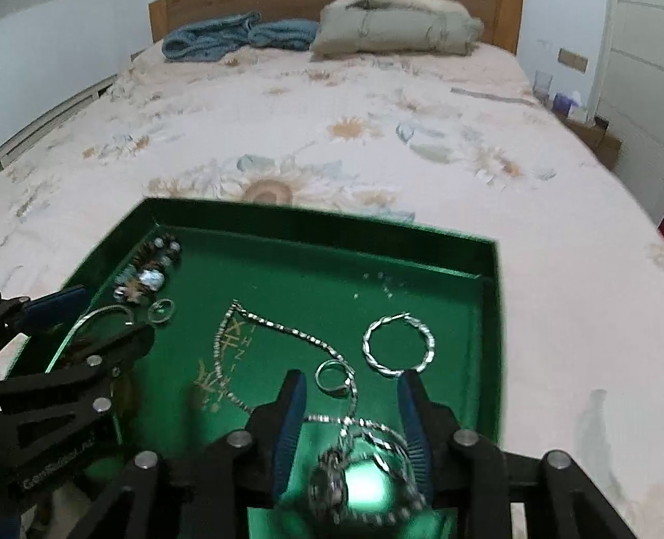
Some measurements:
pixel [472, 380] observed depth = 15 centimeters
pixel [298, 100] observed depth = 54 centimeters
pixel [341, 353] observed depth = 17 centimeters
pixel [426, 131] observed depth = 41 centimeters
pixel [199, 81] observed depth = 87 centimeters
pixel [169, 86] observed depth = 91 centimeters
